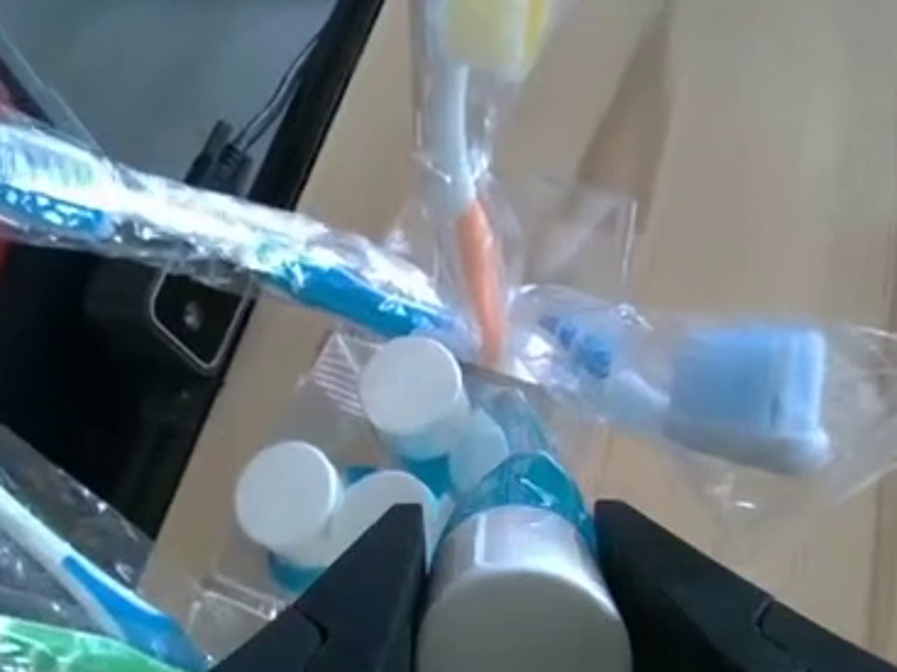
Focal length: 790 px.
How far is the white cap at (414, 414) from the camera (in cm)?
15.1
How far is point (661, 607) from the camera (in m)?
0.07
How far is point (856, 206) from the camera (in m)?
0.27
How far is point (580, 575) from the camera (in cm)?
8.0
